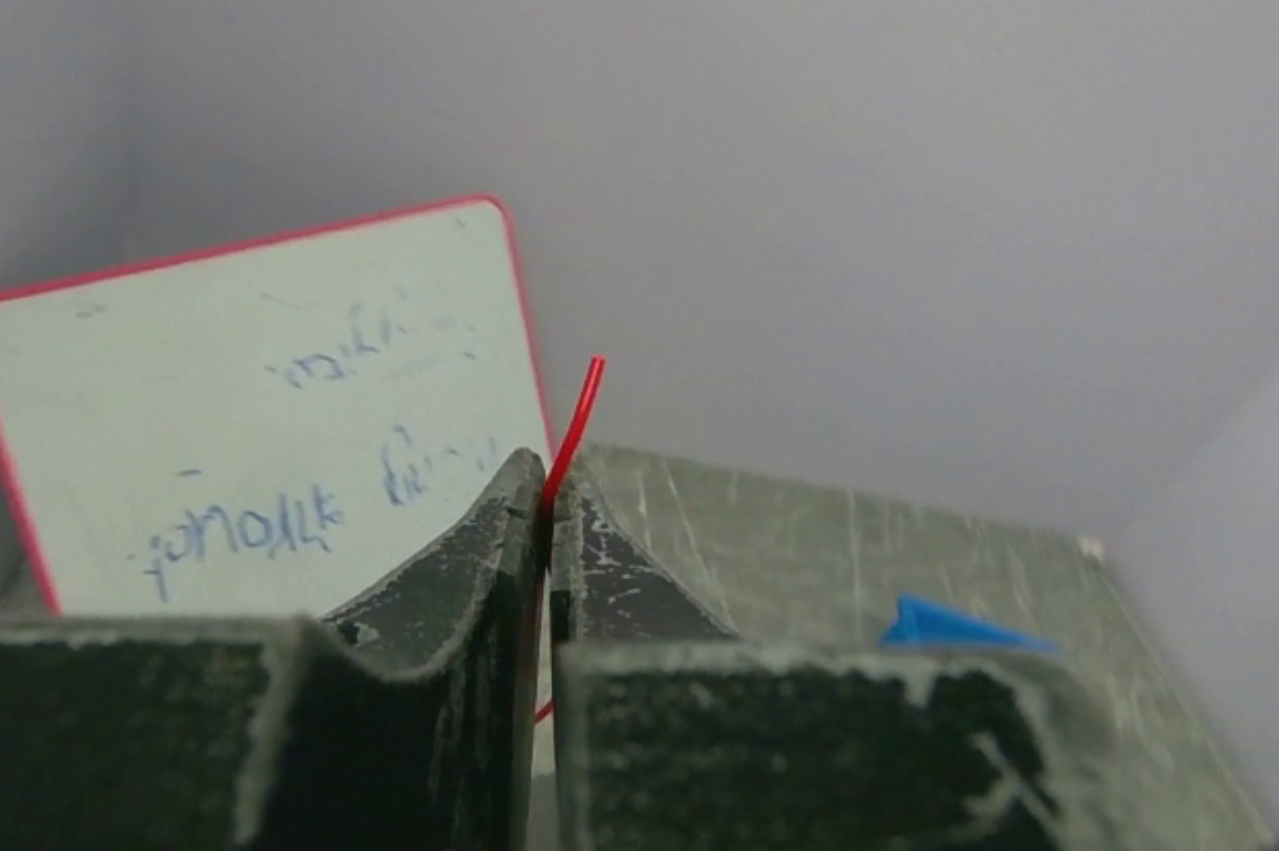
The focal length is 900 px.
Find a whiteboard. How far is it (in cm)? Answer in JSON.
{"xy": [261, 401], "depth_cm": 63.1}
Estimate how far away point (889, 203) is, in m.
0.846
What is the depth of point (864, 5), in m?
0.736
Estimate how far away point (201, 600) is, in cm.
60.3
